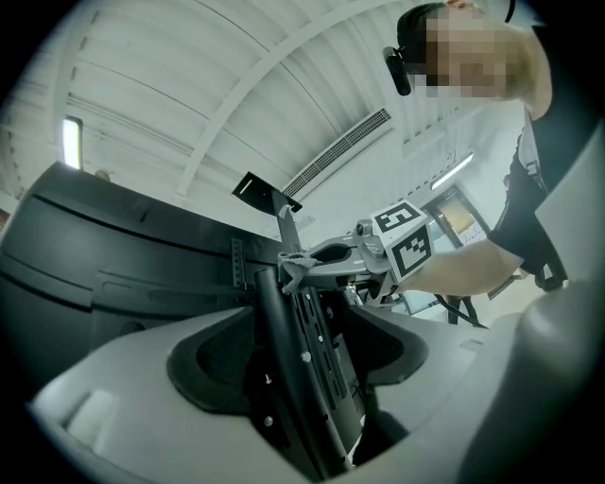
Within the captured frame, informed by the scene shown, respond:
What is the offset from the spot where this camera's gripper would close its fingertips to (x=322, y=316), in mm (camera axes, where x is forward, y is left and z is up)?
(193, -41, -123)

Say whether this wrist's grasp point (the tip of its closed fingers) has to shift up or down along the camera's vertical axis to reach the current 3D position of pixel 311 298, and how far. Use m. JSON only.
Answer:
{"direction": "down", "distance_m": 0.079}

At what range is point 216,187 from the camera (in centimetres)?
148.7

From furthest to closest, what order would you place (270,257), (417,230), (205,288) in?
(270,257) > (205,288) > (417,230)

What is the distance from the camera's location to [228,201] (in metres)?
1.71

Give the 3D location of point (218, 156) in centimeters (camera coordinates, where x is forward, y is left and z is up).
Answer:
(120.2, 82.8, 83.6)

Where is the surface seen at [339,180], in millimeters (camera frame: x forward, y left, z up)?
(1542, -442, 684)

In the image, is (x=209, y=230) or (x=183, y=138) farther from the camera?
(x=183, y=138)

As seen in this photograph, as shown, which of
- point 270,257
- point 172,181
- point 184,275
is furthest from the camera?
point 172,181

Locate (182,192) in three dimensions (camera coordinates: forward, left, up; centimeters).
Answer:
(123.2, 126.5, 50.5)

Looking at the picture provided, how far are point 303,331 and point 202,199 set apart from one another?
1912 millimetres

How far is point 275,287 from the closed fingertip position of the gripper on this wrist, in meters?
0.10

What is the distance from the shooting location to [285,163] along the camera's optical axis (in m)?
1.50

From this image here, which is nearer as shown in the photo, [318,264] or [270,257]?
[318,264]

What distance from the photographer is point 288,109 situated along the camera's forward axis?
3.349 feet

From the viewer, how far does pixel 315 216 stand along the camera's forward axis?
80.25 inches

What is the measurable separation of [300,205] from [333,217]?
2.30 meters

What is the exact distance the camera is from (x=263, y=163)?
56.09 inches

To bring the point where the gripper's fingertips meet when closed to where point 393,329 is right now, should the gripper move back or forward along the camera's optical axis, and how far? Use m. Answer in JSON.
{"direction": "back", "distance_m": 0.062}

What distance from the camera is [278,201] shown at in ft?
1.41

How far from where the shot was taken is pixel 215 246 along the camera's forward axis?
29.9 centimetres

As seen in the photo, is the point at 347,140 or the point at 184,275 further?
the point at 347,140

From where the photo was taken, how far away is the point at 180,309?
12.4 centimetres

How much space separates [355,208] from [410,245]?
2.81 m

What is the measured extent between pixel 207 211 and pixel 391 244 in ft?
6.91

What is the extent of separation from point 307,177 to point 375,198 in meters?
1.82

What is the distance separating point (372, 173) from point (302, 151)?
0.90 metres
